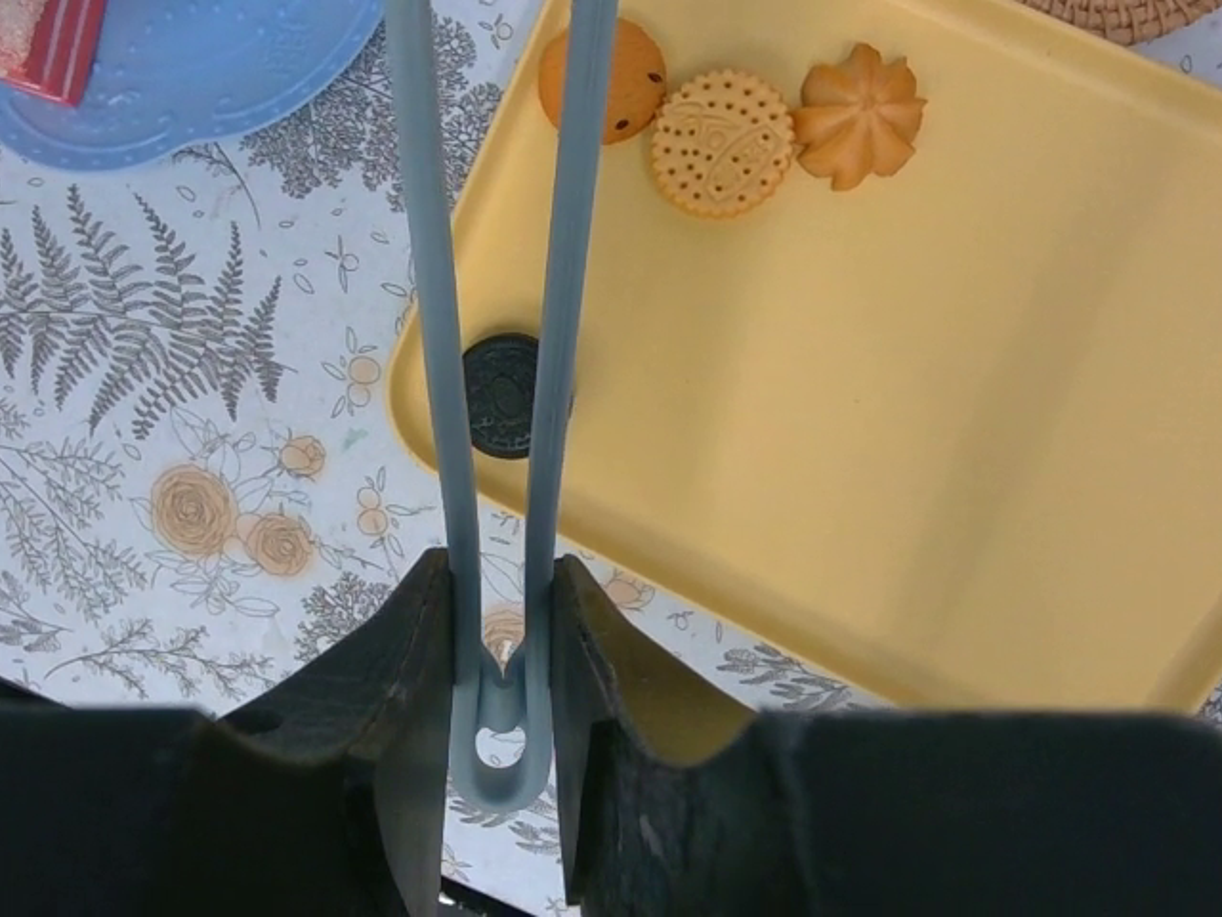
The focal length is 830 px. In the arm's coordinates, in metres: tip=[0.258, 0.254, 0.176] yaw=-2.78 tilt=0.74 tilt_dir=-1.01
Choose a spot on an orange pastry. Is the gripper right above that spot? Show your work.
Orange pastry: pixel (856, 123)
Going straight down, the gripper lands at: (590, 449)
Offset right in the image: about 0.087 m
Offset up in the image: about 0.110 m
Image right, in the arm's axes = (cos(yaw), sin(yaw)) = (cos(-2.78), sin(-2.78)) = (-0.935, -0.354)
Image up, in the arm's axes = (-sin(yaw), cos(yaw)) = (0.354, -0.935)
Move = offset right * image right + offset up * image up = 0.087 * (-0.935, -0.354) + 0.110 * (0.354, -0.935) = (-0.042, -0.134) m
New position = tip + move = (0.258, 0.254) + (-0.042, -0.134) = (0.216, 0.120) m
Distance to move = sqrt((-0.042)^2 + (-0.134)^2) = 0.140 m
Lined up (within 0.02 m)? 0.140 >= 0.02, so no
